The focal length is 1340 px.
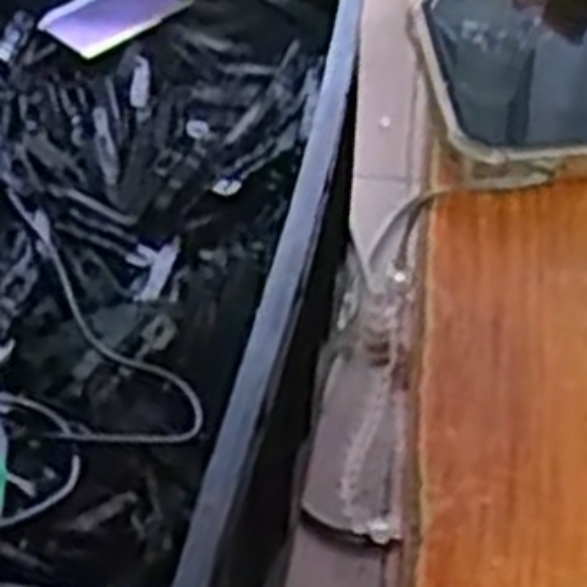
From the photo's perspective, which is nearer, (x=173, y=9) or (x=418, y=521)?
(x=418, y=521)

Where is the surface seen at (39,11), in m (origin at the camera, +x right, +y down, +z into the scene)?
(-0.186, -0.207, 0.983)

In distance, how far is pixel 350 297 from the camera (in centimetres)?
113.6

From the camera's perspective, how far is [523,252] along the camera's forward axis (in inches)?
13.06

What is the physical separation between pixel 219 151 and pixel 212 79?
83 mm

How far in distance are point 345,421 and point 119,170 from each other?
0.301m

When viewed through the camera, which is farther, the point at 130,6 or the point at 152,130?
the point at 130,6

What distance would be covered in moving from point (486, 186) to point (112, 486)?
0.409m

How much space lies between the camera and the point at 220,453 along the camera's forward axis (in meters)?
0.647

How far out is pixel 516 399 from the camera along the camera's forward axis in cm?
29.9

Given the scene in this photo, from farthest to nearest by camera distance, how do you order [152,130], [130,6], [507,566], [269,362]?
[130,6] > [152,130] > [269,362] > [507,566]

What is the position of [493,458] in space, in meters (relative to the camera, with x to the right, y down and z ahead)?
(0.043, 0.035, 0.288)

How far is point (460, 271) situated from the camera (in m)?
0.325

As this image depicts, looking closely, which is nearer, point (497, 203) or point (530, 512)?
point (530, 512)

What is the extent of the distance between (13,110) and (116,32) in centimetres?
10.3

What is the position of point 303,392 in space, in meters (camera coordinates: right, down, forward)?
(0.008, 0.077, 1.067)

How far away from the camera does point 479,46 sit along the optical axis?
0.631 meters

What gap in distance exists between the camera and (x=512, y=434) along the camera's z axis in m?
0.293

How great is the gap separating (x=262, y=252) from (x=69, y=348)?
0.424 feet

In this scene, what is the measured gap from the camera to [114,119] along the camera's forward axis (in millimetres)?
897

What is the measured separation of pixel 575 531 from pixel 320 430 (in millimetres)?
780

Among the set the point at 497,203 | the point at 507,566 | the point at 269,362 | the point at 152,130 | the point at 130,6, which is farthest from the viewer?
the point at 130,6

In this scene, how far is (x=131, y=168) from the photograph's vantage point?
0.865m
